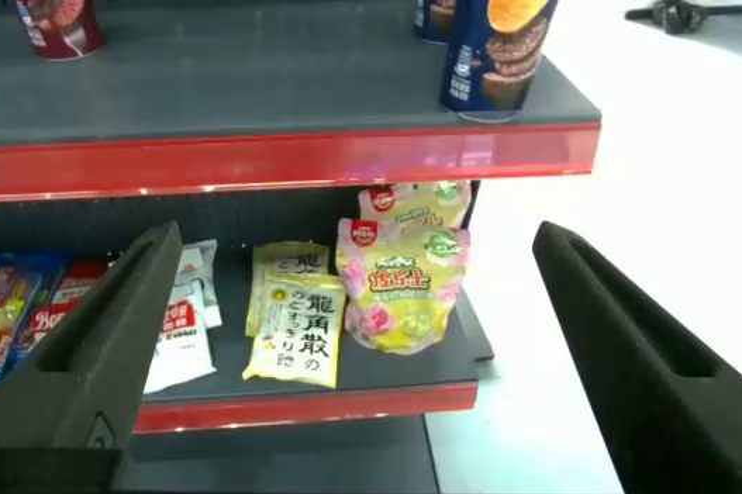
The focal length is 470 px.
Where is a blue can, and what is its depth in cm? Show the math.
Pixel: (500, 26)
Endpoints: (449, 47), (536, 64)
Apparent size = sqrt((536 - 449)**2 + (64 - 47)**2) = 89 px
True size ~ 6.1 cm
Distance = focal length * true size / apparent size = 470 * 6.1 / 89 = 32.2 cm
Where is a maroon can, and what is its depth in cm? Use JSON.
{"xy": [54, 23], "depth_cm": 41.3}
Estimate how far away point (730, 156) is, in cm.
186.7
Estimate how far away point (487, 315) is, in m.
1.317
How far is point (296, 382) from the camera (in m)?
0.658
